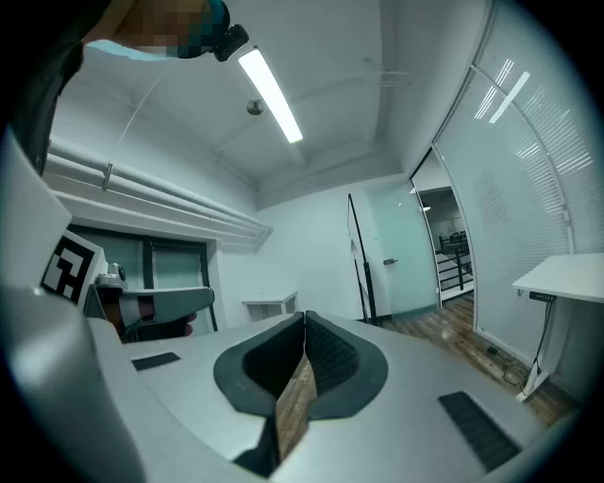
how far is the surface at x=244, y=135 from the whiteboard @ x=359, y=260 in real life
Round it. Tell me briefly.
Approximately 9 ft.
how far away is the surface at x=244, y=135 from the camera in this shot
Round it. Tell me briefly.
6 ft.
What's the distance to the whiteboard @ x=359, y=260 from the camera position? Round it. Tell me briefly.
About 7 ft from the camera.
